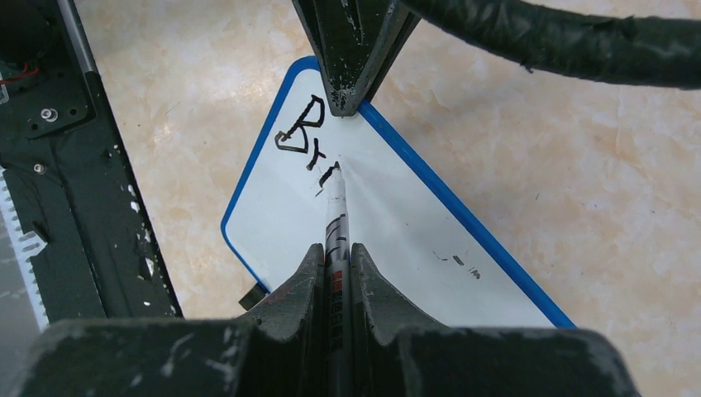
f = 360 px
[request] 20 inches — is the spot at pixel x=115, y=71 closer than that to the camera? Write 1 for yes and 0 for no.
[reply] 1
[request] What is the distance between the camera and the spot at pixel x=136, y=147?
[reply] 13.9 inches
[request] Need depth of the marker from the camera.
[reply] 6.1 inches
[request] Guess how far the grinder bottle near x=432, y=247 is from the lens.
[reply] There isn't a grinder bottle in this view.
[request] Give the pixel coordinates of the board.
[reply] x=396, y=232
